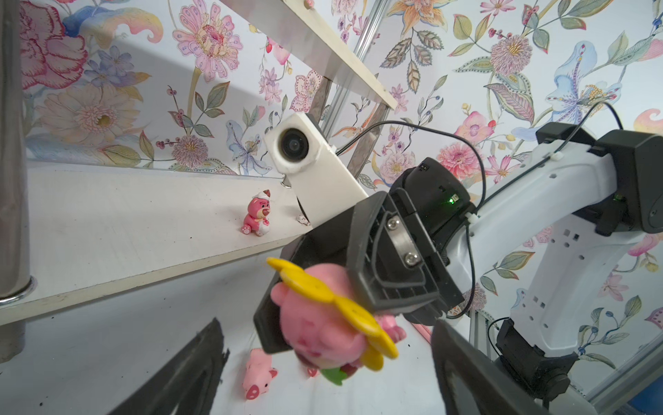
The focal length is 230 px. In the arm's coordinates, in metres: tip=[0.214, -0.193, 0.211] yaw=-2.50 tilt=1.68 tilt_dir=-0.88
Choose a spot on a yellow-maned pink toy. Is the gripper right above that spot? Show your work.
Yellow-maned pink toy: at (320, 324)
Spot straight below the gripper: (326, 336)
Offset right in the picture ≈ -0.010 m
Offset up in the picture ≈ -0.014 m (as if seen from straight overhead; perspective puts the point's pixel above the landing spot)
Picture right, in the arm's axes = (cos(yaw), sin(yaw)) = (cos(-2.50), sin(-2.50)) = (-0.801, -0.598)
Picture up, in the arm's axes = (-sin(yaw), cos(yaw)) = (0.598, -0.801)
Move = offset right × picture right + offset up × picture up = -0.010 × (-0.801, -0.598) + (-0.014) × (0.598, -0.801) = (0.000, 0.017) m
Target = tip + move = (0.214, -0.193) + (0.000, 0.017) = (0.214, -0.176) m
Length of the move = √(0.000² + 0.017²) = 0.017 m
Lined up (within 0.02 m)? 0.017 < 0.02, so yes
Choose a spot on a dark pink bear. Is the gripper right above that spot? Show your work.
Dark pink bear: at (258, 215)
Spot straight below the gripper: (326, 336)
Offset right in the picture ≈ -0.068 m
Offset up in the picture ≈ 0.267 m
Picture right, in the arm's axes = (cos(yaw), sin(yaw)) = (cos(-2.50), sin(-2.50)) = (-0.801, -0.598)
Picture up, in the arm's axes = (-sin(yaw), cos(yaw)) = (0.598, -0.801)
Move = offset right × picture right + offset up × picture up = -0.068 × (-0.801, -0.598) + 0.267 × (0.598, -0.801) = (0.214, -0.173) m
Target = tip + move = (0.214, -0.193) + (0.214, -0.173) = (0.428, -0.366) m
Length of the move = √(0.214² + (-0.173)²) = 0.275 m
Lined up (within 0.02 m)? 0.275 ≥ 0.02, so no
